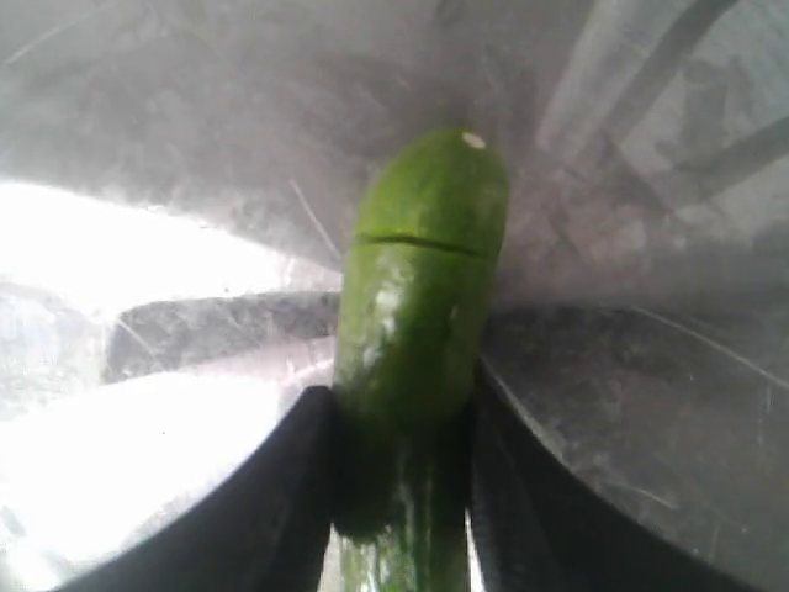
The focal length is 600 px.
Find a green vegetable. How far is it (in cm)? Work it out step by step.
Pixel: (421, 268)
Edges: (338, 353), (473, 367)
Apparent size = sqrt((473 - 338)^2 + (367 - 353)^2) = 136 px
Actual size ≈ 2.4 cm
Depth = focal length * actual size / apparent size = 600 * 2.4 / 136 = 10.6 cm
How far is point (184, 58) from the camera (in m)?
0.110
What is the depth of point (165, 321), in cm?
12.0
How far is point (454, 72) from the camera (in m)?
0.109
